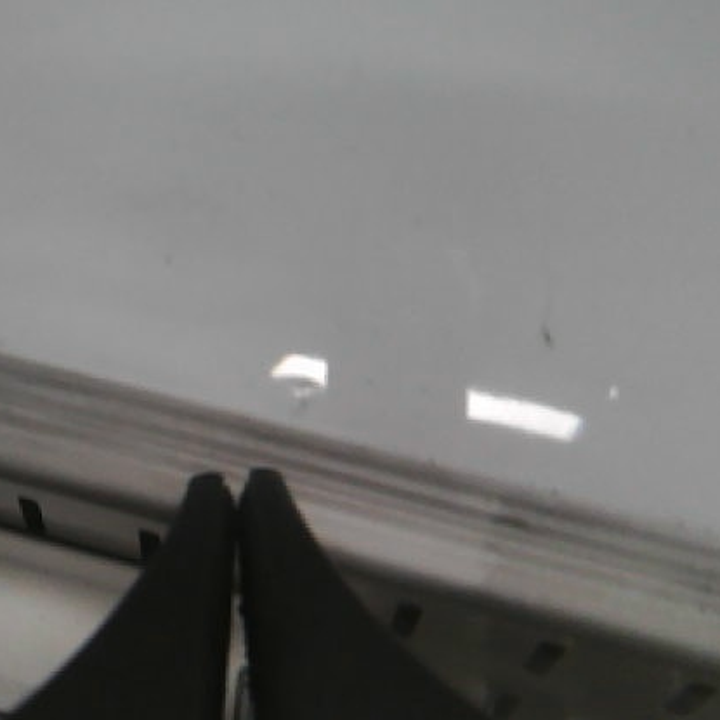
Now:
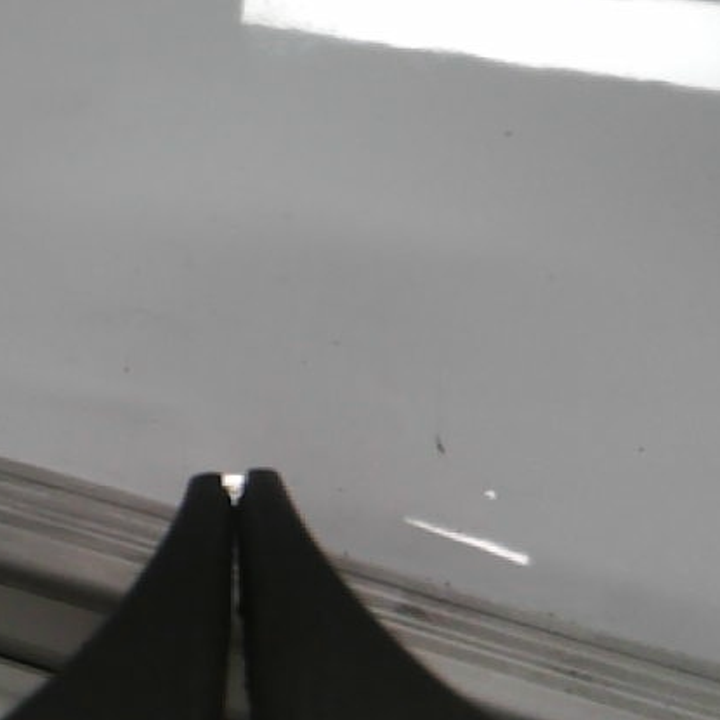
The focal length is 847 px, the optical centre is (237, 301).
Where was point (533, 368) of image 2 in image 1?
[663, 238]
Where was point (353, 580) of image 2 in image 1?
[441, 490]
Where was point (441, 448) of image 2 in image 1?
[547, 339]
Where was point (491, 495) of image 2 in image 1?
[612, 393]
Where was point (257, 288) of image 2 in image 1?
[320, 153]
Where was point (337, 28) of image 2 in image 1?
out of view
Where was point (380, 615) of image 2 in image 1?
[474, 527]
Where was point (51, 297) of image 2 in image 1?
[75, 174]
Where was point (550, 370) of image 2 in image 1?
[685, 239]
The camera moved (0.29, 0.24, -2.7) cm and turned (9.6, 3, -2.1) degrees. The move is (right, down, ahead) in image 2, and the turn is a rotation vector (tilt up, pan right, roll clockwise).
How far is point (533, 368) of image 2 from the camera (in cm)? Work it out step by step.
Match in image 1: (663, 238)
Lens distortion: small
With the camera's turn undone = (663, 238) rotated by (-9.6, -3, 2.1) degrees = (609, 395)
Disparity in x = 609 − 533 = 76 px
Pixels from centre = 609 − 237 = 372 px
Depth = (focal length × move right − pixels from centre × move ahead) ÷ disparity = (847 × 0.29 − 372 × (-2.7)) ÷ 76 = (245.63 − (-1004.4)) ÷ 76 = 1250.03 ÷ 76 = 16.4 cm
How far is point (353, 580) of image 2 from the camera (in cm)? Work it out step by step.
Match in image 1: (441, 490)
Lens distortion: small
With the camera's turn undone = (441, 490) rotated by (-9.6, -3, 2.1) degrees = (394, 650)
Disparity in y = 650 − 580 = 70 px
Pixels from centre = 650 − 301 = 349 px
Depth = (focal length × move down − pixels from centre × move ahead) ÷ disparity = (847 × 0.24 − 349 × (-2.7)) ÷ 70 = (203.28 − (-942.3)) ÷ 70 = 1145.58 ÷ 70 = 16.4 cm
